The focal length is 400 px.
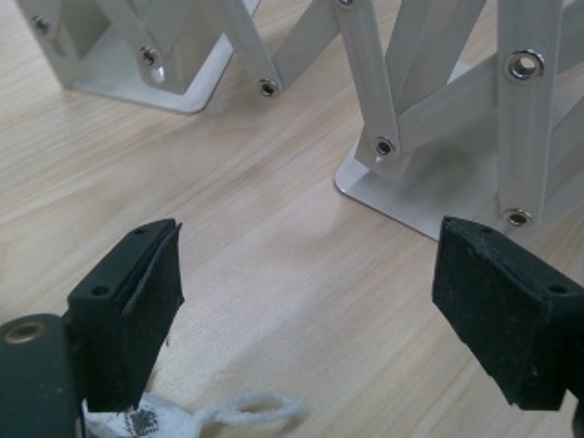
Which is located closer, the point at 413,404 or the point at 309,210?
the point at 413,404

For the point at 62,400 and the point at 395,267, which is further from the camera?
the point at 395,267

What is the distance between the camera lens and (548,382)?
68 mm

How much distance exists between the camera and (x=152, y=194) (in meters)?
0.19

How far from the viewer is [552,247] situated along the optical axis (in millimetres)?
196

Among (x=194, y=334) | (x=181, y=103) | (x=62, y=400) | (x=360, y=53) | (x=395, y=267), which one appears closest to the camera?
(x=62, y=400)

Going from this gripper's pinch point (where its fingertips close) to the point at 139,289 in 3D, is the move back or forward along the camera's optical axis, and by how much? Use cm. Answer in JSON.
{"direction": "back", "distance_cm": 4.3}

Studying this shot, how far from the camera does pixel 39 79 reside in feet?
0.74

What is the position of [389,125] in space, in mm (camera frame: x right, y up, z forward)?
(36, 35, 147)

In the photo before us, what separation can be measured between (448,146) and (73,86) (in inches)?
8.55

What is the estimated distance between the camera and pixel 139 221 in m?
0.18

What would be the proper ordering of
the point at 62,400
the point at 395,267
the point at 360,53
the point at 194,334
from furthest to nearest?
the point at 395,267
the point at 194,334
the point at 360,53
the point at 62,400

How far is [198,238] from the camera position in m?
0.18

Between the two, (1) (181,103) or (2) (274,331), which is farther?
(1) (181,103)

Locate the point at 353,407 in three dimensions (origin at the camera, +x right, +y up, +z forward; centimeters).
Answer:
(2.3, -7.2, 15.1)

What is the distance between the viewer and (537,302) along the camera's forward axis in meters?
0.07

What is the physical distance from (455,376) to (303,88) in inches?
6.76

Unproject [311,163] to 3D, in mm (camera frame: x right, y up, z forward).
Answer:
(10, 29, 210)

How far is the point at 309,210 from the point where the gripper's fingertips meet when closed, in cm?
8.1

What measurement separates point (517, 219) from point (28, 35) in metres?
0.29

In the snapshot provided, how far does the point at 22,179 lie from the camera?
0.619ft

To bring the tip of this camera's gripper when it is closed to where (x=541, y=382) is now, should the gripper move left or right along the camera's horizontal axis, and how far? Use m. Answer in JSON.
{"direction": "right", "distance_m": 0.039}

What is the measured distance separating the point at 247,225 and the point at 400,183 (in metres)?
0.08

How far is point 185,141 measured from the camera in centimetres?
21.0

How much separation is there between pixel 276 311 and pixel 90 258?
0.282 ft

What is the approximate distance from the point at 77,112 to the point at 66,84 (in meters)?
0.03

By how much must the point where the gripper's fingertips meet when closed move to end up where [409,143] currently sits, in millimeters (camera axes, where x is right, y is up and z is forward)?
(41, 36, 39)
